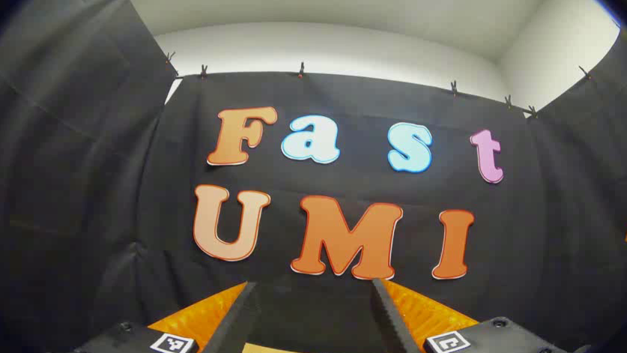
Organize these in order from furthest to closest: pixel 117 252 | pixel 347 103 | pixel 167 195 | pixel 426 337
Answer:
1. pixel 347 103
2. pixel 167 195
3. pixel 117 252
4. pixel 426 337

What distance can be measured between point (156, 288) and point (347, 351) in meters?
0.766

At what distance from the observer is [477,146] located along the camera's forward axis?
88.9cm

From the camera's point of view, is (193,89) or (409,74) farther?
(409,74)

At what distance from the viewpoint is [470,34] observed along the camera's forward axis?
69.90 inches

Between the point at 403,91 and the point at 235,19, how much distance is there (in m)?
2.180

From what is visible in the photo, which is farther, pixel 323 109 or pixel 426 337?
pixel 323 109

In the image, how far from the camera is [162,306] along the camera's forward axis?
0.660 metres

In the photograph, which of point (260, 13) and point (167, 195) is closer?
point (167, 195)

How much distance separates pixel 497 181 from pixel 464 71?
1.881 m

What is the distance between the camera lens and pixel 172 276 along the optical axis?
734 mm

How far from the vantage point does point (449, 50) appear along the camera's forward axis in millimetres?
2008

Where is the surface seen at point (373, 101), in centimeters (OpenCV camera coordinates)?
(27.3, -38.4, 100.1)

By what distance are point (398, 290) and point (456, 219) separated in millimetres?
821

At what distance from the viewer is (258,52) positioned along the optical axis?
1.866 metres

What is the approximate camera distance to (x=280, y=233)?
0.785 meters

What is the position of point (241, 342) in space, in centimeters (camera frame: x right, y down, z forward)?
(-3.6, 9.7, 8.9)

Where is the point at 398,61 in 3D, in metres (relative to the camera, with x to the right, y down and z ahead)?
(0.804, -1.223, 1.893)

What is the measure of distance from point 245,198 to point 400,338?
816 millimetres

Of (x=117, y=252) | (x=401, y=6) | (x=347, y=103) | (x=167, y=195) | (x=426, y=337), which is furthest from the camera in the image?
(x=401, y=6)

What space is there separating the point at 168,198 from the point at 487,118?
1.572 meters

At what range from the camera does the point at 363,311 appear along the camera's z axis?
66.8cm

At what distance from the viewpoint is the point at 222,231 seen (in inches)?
31.36
